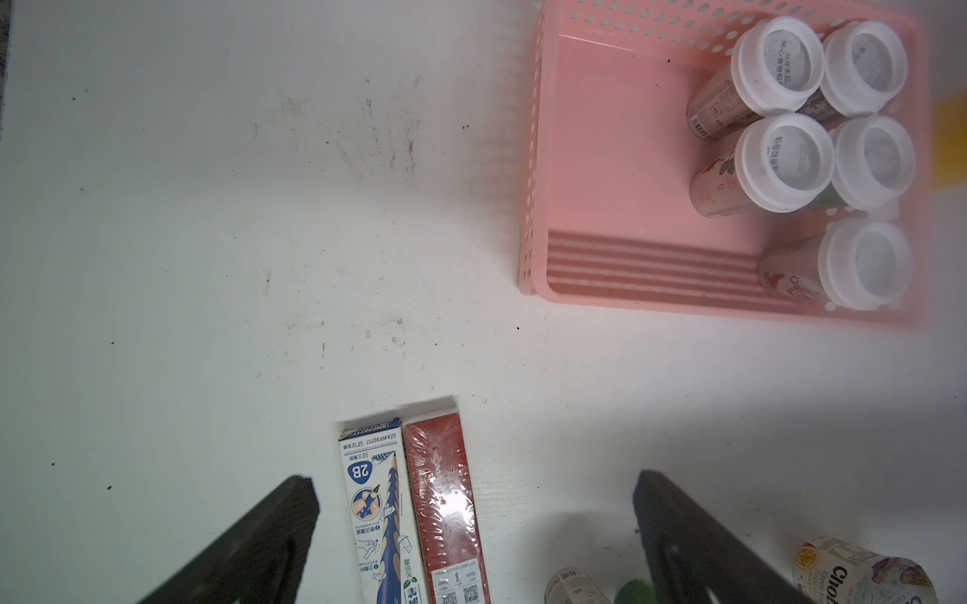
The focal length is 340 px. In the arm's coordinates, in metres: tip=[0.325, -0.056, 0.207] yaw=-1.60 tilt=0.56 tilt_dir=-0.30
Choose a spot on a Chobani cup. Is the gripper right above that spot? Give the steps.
Chobani cup: at (862, 575)
Where the gripper would land: (439, 376)
Gap right in the image: about 0.357 m
Gap up in the image: about -0.160 m
Image right, in the arm's axes = (cos(yaw), sin(yaw)) = (cos(-1.60), sin(-1.60)) = (-0.029, -1.000)
Image up, in the arm's axes = (-sin(yaw), cos(yaw)) = (1.000, -0.029)
Move = gap right * image right + gap up * image up = 0.357 * (-0.029, -1.000) + (-0.160) * (1.000, -0.029) = (-0.170, -0.352) m
Goal = tip + move = (0.325, -0.056) + (-0.170, -0.352) = (0.155, -0.408) m
Distance to move = sqrt((-0.170)^2 + (-0.352)^2) = 0.391 m
Lined up (within 0.02 m)? 0.391 >= 0.02, so no
